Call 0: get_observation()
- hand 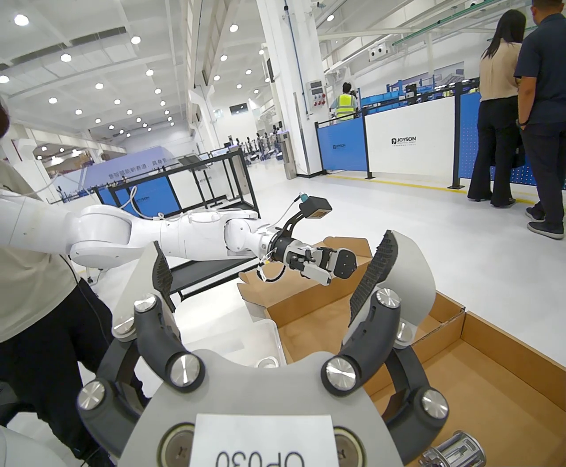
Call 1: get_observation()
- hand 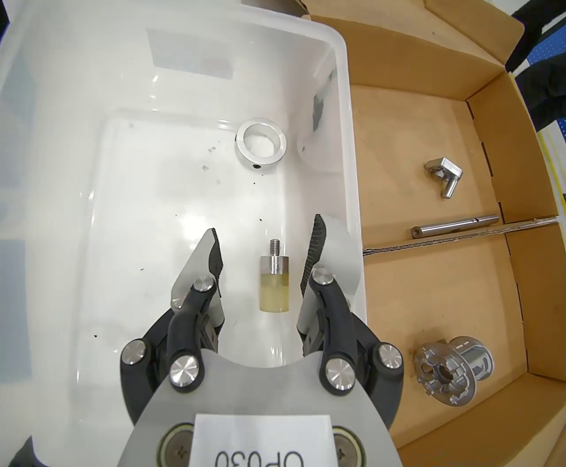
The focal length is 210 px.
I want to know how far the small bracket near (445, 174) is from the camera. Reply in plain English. Close to 25 cm.
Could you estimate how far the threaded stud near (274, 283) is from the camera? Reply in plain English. I'd say 17 cm.
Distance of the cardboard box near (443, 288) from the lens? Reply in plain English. It's about 24 cm away.
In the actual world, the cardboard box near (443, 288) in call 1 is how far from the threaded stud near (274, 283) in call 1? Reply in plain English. That's roughly 21 cm.
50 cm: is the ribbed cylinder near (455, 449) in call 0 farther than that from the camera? no
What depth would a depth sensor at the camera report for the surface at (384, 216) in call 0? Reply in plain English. 242 cm, roughly.
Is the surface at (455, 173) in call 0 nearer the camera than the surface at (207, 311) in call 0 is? no
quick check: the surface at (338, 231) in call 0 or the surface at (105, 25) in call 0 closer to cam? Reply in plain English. Should be the surface at (338, 231) in call 0.
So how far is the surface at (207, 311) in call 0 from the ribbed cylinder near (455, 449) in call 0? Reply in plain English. It's about 57 cm.
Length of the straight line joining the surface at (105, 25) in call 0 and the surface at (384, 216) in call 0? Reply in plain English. Straight line: 530 cm.
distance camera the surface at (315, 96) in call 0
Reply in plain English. 406 cm from the camera.
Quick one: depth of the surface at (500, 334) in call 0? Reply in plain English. Maybe 30 cm.
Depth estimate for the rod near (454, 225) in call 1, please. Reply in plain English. I'd estimate 25 cm.
